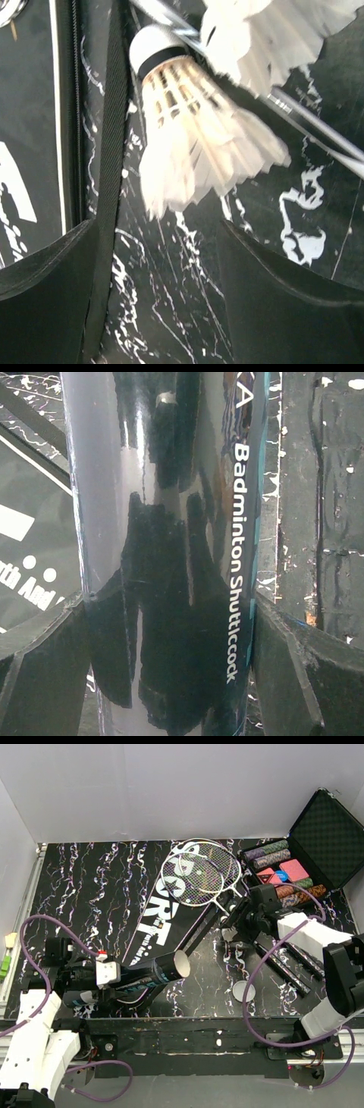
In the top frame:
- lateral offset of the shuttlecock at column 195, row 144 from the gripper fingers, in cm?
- I'd say 1.4 centimeters right.
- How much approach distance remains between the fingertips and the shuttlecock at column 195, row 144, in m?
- It's 0.005 meters.
